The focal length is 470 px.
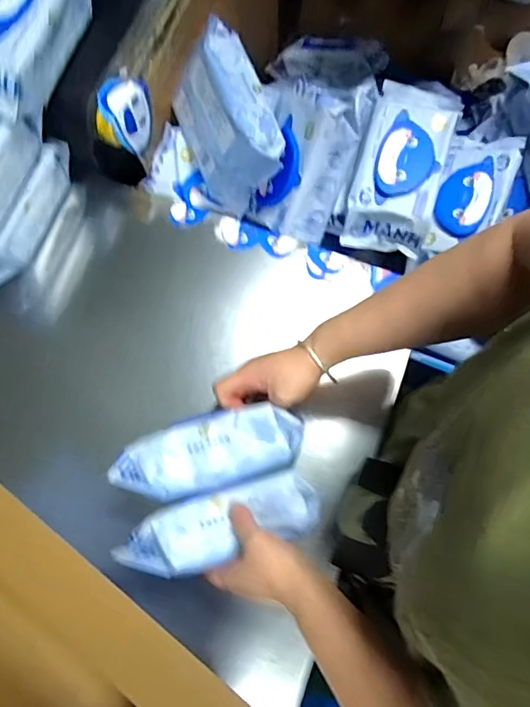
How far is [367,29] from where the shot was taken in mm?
1332

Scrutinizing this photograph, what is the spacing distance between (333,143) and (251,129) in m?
0.102

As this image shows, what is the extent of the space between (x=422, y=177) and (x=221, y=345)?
0.343 m

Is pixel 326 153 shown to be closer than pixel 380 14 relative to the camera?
Yes

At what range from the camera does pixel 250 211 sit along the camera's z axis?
714 millimetres

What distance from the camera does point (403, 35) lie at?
4.378ft

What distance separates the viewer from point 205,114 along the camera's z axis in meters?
0.664

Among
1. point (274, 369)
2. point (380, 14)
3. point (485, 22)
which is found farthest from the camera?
point (485, 22)

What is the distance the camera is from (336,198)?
0.683 meters

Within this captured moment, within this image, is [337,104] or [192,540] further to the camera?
[337,104]

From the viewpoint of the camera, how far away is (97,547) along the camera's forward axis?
0.548 m

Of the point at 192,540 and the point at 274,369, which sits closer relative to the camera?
the point at 192,540

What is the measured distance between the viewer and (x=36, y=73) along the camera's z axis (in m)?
0.570

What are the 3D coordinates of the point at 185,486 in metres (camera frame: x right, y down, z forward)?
(-0.081, 0.135, 0.460)

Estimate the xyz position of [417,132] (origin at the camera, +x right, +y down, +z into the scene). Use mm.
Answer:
(194, -279, 651)

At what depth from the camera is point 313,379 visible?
0.472 m

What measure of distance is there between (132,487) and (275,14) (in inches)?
47.66

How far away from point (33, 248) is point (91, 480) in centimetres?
32.2

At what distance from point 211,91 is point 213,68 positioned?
0.028 m

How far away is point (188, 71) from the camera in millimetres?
679

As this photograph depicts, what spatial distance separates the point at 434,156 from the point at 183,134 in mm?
347

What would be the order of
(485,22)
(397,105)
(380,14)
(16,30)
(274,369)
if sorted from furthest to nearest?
(485,22) > (380,14) > (397,105) > (16,30) > (274,369)

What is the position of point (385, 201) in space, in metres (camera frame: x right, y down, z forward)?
(0.155, -0.191, 0.644)
